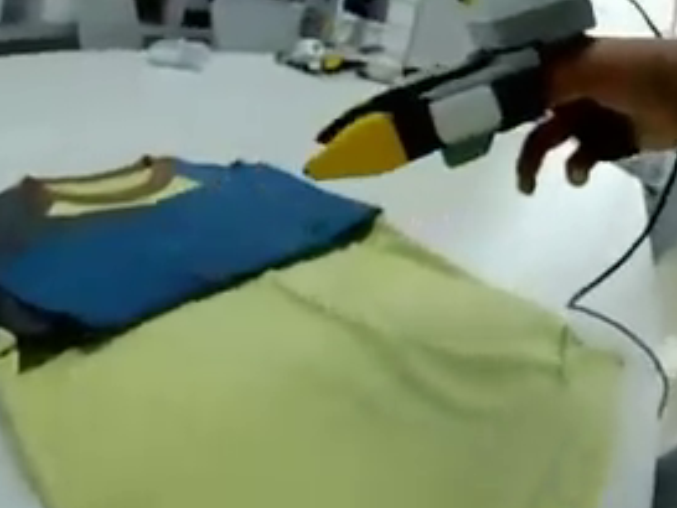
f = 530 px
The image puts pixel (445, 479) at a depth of 222 mm.
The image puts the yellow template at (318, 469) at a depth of 207 mm.
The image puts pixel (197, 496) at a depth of 176 mm.
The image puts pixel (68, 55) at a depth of 975 mm.
